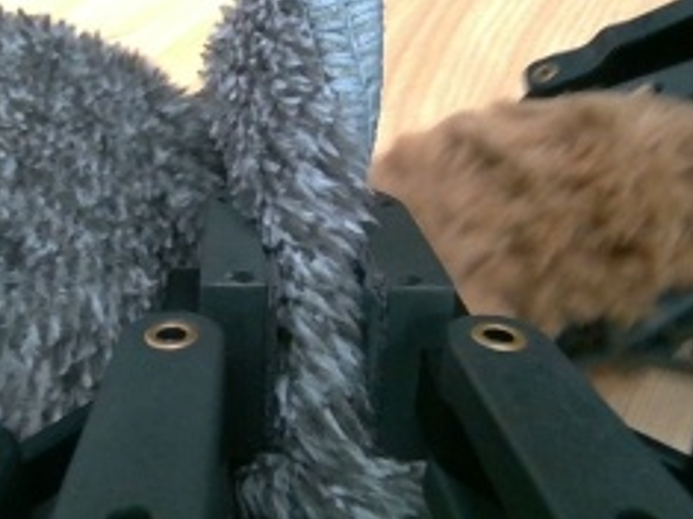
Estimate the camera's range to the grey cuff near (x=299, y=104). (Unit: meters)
roughly 0.105 m

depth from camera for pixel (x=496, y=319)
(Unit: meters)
roughly 0.083 m

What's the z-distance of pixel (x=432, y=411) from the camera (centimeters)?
roughly 8.4 cm

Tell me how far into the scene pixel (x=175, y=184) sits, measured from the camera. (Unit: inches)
roughly 4.8 in

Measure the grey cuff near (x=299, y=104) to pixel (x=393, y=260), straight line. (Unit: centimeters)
roughly 3.2 cm

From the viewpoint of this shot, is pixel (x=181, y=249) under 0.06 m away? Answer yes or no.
no

